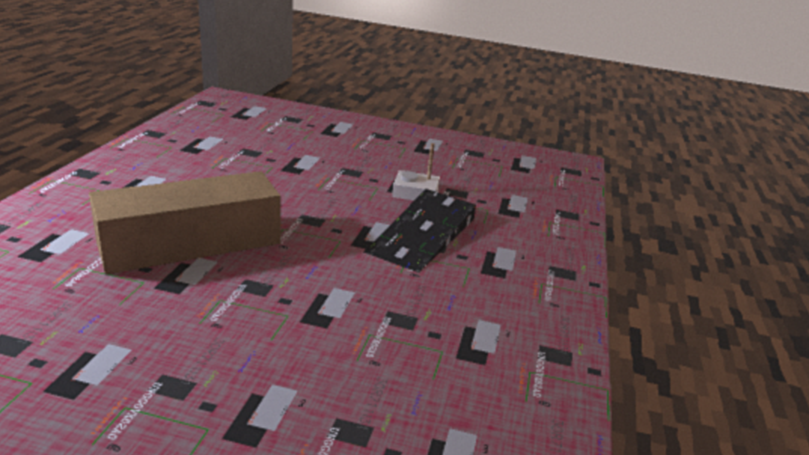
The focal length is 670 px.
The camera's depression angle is 29 degrees.
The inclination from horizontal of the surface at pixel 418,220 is 8 degrees.
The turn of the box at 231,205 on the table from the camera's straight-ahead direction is 59 degrees.
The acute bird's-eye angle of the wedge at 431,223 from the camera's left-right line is 61 degrees.
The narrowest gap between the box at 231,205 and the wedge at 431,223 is 0.10 meters.
